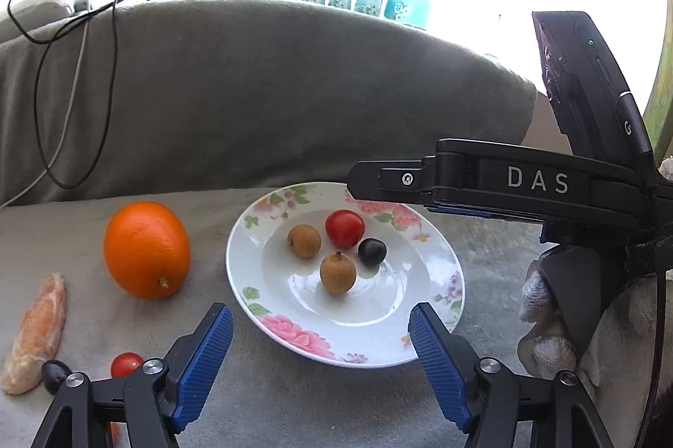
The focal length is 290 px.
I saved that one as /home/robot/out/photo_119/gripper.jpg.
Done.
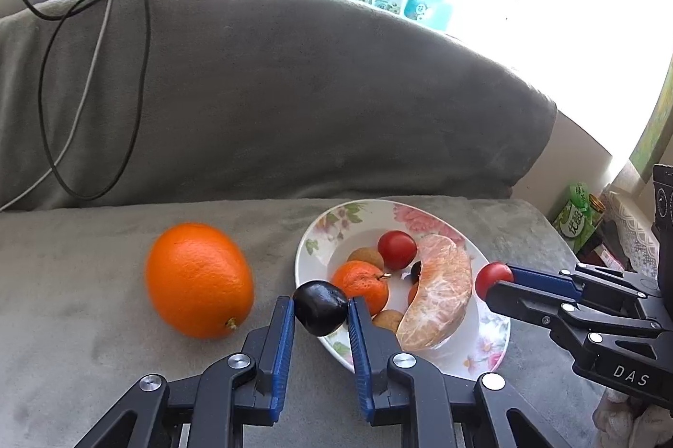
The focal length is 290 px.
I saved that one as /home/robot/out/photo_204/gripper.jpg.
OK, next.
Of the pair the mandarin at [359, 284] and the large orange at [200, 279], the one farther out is the mandarin.
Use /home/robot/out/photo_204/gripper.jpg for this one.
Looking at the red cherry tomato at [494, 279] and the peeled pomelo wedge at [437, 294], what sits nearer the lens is the red cherry tomato.
